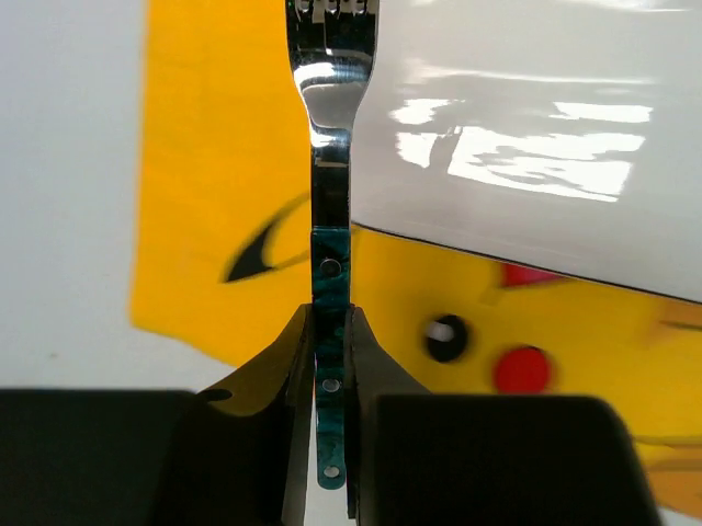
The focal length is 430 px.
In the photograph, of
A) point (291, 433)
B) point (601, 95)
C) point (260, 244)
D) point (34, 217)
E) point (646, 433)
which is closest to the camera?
point (291, 433)

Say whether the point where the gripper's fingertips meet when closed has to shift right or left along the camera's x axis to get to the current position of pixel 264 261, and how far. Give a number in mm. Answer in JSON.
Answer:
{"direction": "left", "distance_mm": 49}

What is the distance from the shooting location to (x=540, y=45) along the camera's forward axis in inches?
8.00

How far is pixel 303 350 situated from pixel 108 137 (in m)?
0.28

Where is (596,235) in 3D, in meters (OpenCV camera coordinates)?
(0.117, -0.016, 0.204)

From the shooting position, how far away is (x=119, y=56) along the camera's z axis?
288 mm

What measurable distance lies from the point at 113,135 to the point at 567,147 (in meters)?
0.29

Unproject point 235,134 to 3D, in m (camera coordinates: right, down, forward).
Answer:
(-0.072, -0.084, 0.266)

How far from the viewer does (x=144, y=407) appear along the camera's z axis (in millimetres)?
33

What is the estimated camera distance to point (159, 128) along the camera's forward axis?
28.6 cm

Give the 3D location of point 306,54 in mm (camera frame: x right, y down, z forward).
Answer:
(-12, -59, 116)

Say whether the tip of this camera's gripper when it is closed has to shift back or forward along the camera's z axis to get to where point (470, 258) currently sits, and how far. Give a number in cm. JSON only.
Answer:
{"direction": "forward", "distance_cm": 8.0}

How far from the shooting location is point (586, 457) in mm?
31

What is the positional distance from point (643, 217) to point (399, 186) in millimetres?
117

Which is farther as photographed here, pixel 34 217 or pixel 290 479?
pixel 34 217

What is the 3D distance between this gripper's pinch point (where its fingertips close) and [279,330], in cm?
13.8

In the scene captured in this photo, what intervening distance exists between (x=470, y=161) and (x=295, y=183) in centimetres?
10.2

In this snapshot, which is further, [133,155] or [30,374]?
[30,374]

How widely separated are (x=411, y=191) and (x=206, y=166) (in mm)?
136

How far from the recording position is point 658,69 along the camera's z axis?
186 mm

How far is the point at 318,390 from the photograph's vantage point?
12.8cm

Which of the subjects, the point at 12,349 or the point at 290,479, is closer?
the point at 290,479

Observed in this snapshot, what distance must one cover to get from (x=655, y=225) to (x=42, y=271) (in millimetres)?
424

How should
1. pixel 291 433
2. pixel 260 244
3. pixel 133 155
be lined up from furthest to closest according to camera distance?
pixel 133 155, pixel 260 244, pixel 291 433

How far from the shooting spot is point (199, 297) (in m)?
0.30

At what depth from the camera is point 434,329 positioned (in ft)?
0.80

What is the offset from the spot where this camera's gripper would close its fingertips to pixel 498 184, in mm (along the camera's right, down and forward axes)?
(80, -59, 65)
